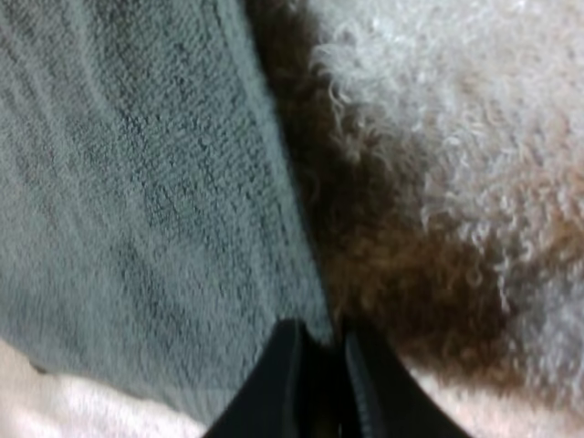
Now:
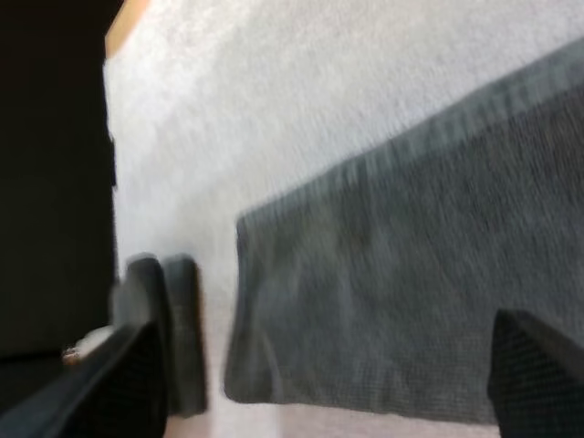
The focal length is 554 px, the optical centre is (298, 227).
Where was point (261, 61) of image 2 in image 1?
out of view
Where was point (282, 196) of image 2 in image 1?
out of view
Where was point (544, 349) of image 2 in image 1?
on the gripper
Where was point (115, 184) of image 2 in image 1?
out of view
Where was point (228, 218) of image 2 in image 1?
out of view
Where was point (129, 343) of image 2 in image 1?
on the gripper
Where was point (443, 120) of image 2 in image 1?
out of view
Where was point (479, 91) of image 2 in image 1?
out of view
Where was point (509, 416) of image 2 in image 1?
on the gripper
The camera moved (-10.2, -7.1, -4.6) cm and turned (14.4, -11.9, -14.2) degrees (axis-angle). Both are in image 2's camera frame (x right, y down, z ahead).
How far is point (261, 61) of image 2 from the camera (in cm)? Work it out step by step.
In image 1: out of view, so can't triangulate
Depth by eye ≈ 43.8 cm
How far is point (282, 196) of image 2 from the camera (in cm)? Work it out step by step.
In image 1: out of view, so can't triangulate
Depth by eye ≈ 41.6 cm
